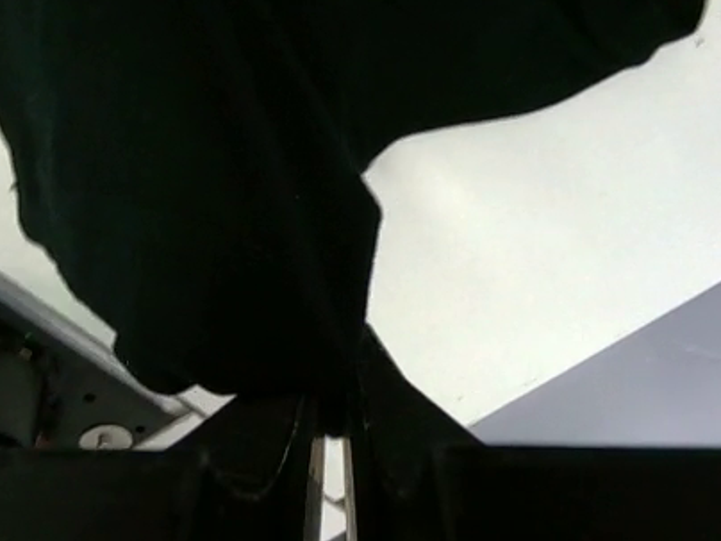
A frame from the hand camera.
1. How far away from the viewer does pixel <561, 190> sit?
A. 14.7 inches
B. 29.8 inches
A
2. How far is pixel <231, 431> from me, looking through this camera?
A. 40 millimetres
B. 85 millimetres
B
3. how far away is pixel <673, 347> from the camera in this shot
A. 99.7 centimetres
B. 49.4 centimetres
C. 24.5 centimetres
B
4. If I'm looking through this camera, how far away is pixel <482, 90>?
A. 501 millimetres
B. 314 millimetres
B
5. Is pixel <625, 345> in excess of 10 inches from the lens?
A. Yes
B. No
A
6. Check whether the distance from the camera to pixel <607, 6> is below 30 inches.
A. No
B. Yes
B
